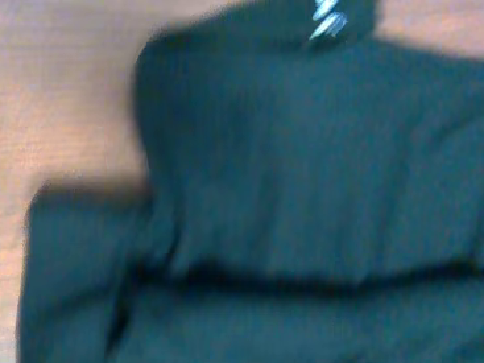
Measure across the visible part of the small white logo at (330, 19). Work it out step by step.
True size ≈ 2.5 cm
Endpoints: (313, 19), (346, 19)
Apparent size = 346 - 313 = 33 px
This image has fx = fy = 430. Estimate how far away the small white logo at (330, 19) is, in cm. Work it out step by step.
Depth = focal length · true size / apparent size = 430 · 2.5 / 33 = 32.6 cm
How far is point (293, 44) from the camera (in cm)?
32.1
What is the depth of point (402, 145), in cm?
32.6
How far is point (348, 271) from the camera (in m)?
0.313
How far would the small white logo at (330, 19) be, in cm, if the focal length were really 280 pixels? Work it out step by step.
Depth = focal length · true size / apparent size = 280 · 2.5 / 33 = 21.2 cm
